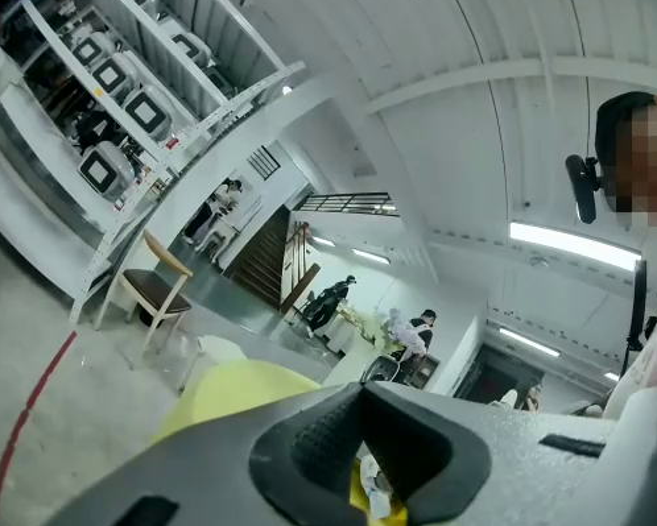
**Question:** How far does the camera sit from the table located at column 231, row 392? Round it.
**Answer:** approximately 0.3 m

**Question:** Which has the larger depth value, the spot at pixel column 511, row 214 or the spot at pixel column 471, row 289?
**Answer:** the spot at pixel column 471, row 289

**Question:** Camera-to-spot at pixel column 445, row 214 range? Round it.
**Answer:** approximately 2.5 m

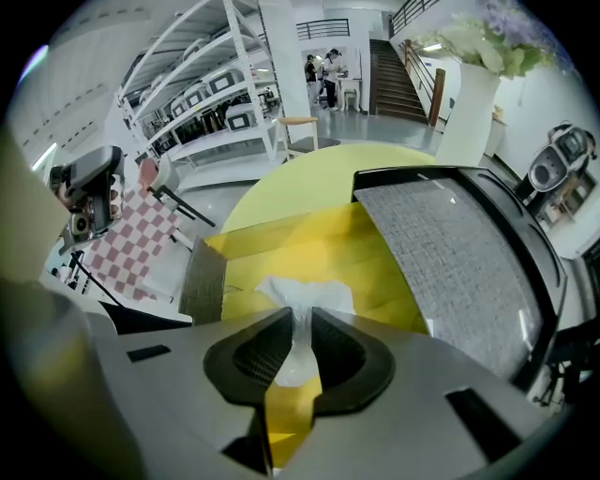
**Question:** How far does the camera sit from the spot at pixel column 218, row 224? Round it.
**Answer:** approximately 1.3 m

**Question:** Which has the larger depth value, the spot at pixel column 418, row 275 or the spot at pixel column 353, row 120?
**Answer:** the spot at pixel column 353, row 120

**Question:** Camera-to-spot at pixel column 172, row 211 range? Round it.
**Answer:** approximately 0.9 m

